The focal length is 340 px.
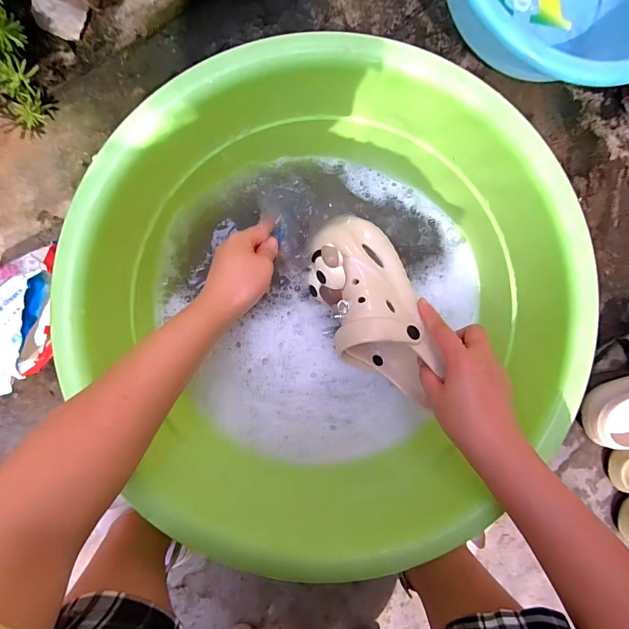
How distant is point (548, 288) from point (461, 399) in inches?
5.42

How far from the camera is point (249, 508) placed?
32.6 cm

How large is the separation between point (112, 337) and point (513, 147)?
1.279ft

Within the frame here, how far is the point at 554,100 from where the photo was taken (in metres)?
0.483

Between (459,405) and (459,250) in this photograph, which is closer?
(459,405)

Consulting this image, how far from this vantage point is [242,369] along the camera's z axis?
38.9 centimetres

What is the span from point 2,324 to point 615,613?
0.545 metres

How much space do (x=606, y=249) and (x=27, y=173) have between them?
80.6cm

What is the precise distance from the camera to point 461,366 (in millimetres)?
303

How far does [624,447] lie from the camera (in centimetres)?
46.5

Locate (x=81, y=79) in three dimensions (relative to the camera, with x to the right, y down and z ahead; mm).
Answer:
(-276, -277, 400)

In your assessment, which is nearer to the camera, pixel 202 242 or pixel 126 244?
pixel 126 244

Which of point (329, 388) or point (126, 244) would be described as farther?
point (329, 388)

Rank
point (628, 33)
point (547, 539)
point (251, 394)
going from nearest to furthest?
point (547, 539), point (251, 394), point (628, 33)

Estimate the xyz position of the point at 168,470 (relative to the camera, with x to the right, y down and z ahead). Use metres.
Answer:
(-0.135, 0.144, 0.313)

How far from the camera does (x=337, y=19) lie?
1.435 ft

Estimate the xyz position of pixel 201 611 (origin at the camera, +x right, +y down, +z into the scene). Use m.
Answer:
(-0.161, 0.423, 0.483)

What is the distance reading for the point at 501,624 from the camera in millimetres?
257

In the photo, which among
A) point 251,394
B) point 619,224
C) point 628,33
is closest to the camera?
point 251,394

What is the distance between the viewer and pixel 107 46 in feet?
1.275

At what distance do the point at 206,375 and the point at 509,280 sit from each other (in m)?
0.346

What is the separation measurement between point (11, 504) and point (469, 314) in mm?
431

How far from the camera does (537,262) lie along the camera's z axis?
325 mm
